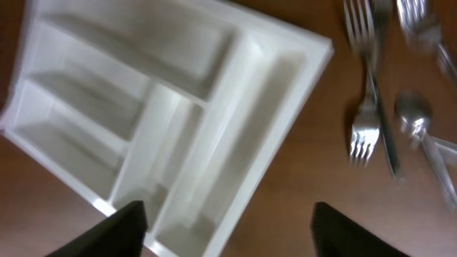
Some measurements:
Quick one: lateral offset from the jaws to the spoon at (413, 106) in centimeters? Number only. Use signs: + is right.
20.2
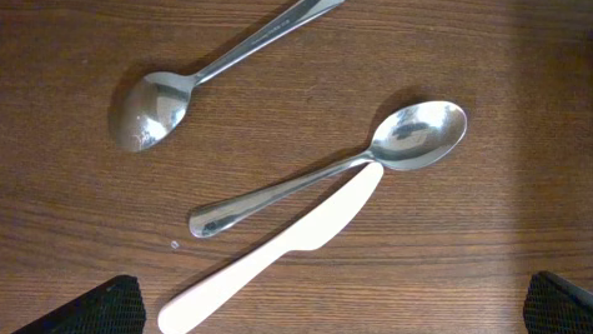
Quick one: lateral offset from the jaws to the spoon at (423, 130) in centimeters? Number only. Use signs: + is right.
5.9
